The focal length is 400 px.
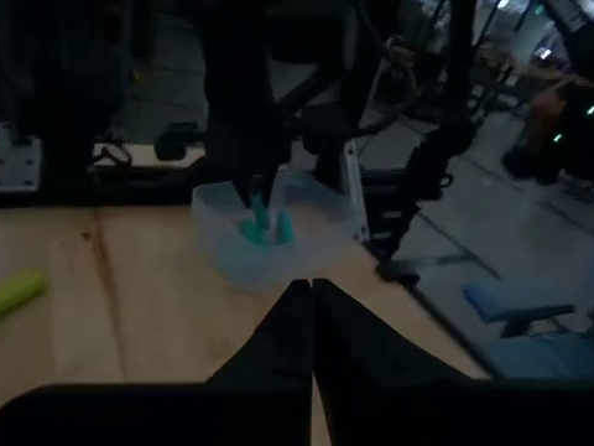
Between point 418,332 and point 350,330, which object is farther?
point 418,332

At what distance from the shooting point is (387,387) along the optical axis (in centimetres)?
5.5

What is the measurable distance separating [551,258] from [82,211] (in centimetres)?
300.4

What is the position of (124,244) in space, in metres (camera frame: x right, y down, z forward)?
(-0.188, 0.024, 0.424)

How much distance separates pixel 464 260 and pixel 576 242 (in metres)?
1.332

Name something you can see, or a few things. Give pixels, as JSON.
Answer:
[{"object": "clear bin", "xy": [272, 229]}]

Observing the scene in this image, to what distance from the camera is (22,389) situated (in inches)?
10.45

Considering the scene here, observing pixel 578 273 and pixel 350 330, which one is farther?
pixel 578 273

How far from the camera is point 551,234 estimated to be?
3.105 m

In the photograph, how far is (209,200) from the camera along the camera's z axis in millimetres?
455

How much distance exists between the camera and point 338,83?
1.806 feet

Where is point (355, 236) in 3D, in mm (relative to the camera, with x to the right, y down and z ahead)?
(82, 19, 572)

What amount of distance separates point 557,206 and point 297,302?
4.293m

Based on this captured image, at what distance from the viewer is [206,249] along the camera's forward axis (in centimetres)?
44.2

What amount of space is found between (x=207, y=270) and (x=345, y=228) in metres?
0.171

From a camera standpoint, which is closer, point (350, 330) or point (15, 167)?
point (350, 330)

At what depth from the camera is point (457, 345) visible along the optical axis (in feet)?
1.432

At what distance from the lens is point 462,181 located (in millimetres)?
3642
